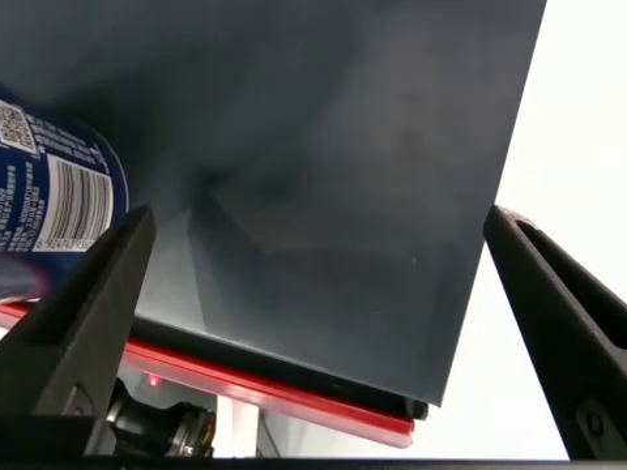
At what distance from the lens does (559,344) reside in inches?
3.56

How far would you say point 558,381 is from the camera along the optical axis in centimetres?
9.2

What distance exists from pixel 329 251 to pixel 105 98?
0.328 feet

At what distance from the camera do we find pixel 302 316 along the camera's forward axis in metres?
0.148

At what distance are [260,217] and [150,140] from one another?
5.0cm

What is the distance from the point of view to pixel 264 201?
0.492 feet

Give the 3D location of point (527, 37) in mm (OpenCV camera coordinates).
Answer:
(73, -68, 153)

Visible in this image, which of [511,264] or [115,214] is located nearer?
[511,264]

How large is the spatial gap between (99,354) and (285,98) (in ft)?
0.343

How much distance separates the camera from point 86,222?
0.440 ft

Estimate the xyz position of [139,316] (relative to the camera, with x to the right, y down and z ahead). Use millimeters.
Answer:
(-64, 30, 154)

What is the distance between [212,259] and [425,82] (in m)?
0.096

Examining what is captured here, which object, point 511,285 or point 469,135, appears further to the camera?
point 469,135

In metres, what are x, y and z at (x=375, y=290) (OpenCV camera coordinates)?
(0.021, 0.019, 0.149)

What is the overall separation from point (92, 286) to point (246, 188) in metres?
0.072

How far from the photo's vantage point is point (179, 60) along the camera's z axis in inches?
6.03

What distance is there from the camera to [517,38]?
153 millimetres

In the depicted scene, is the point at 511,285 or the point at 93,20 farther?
the point at 93,20

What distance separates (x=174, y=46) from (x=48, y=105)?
5.3 cm

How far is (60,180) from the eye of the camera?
11.7 centimetres

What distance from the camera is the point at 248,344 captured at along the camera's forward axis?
0.150 metres
